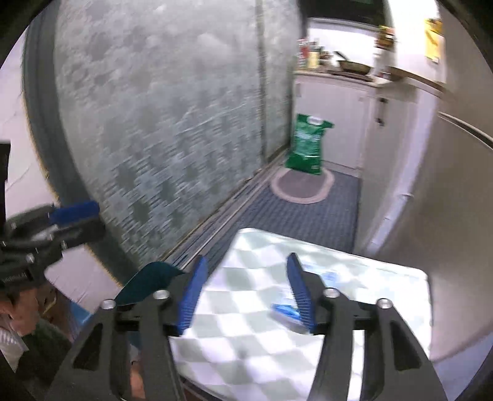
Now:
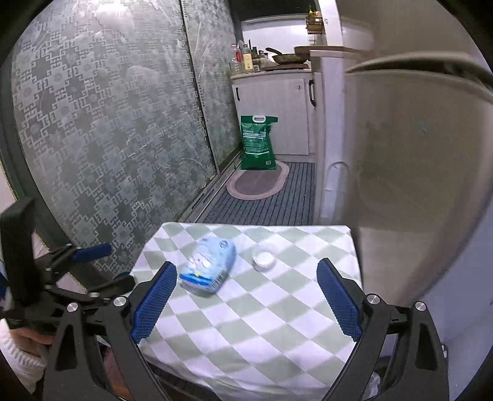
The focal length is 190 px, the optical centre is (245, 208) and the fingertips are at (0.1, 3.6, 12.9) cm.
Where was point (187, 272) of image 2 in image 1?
[283, 303]
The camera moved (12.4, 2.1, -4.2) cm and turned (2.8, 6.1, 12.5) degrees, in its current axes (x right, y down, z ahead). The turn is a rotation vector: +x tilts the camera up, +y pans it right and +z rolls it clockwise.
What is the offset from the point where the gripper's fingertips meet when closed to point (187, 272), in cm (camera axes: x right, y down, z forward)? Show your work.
Match in image 1: (283, 303)
Lens distortion: too large to triangulate
Estimated depth: about 23.1 cm
Right of the camera: about -7.7 cm
Down from the camera: about 8.5 cm
From the fingertips = (right, down, depth) - fingertips = (-7.7, 8.5, 23.1) - (0.1, 3.6, 12.9) = (-7.8, 4.9, 10.2) cm
Would the fingertips close on that exact spot? no
